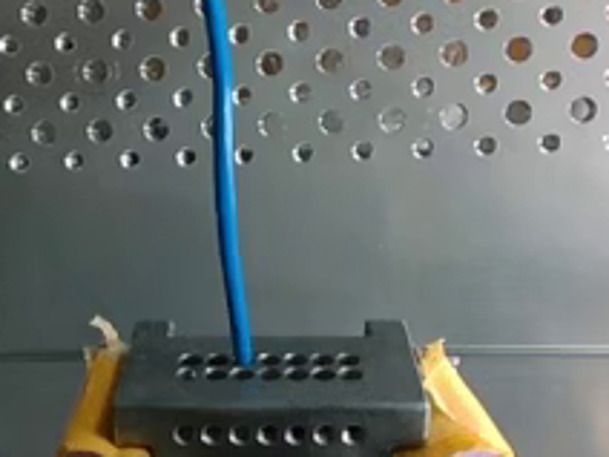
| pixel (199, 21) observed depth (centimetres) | 29 |
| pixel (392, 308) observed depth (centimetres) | 30 |
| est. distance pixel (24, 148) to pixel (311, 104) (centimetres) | 10 |
